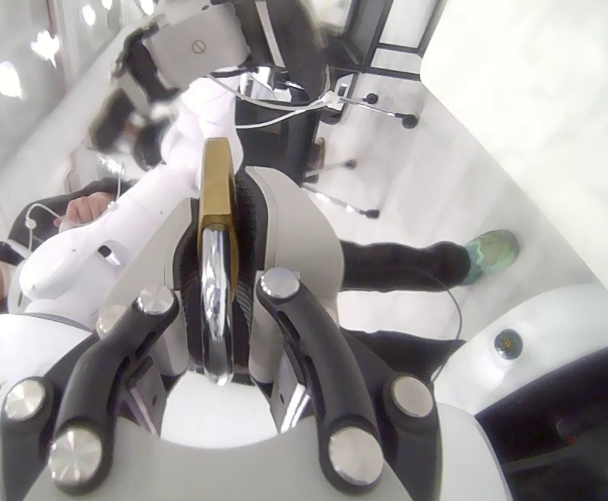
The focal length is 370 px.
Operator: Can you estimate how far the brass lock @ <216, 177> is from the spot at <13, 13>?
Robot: 490.2 centimeters
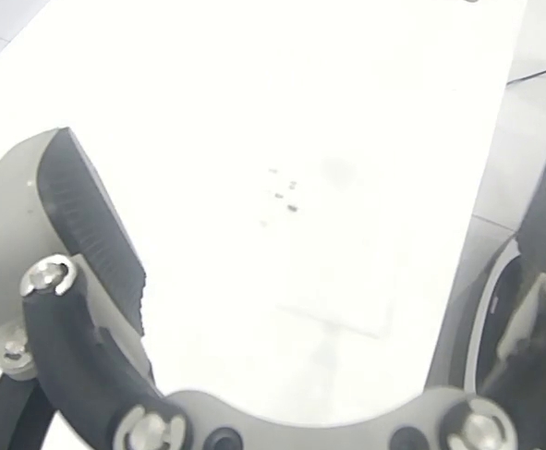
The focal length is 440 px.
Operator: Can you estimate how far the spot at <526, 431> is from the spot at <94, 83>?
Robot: 55.1 centimeters
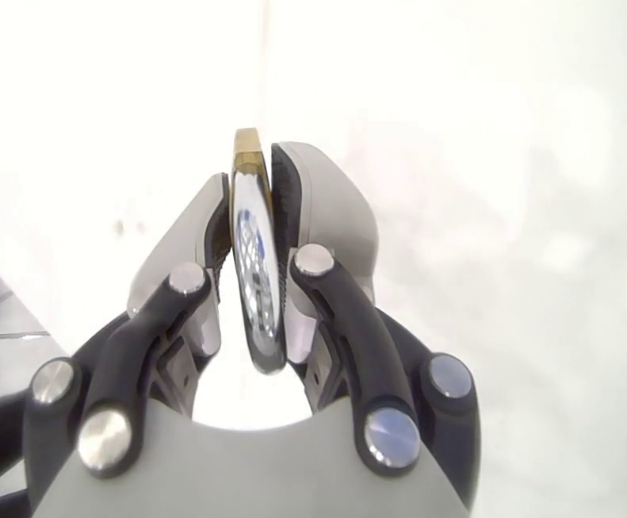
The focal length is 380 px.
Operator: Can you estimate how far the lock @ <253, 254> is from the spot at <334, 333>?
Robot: 3.0 centimeters
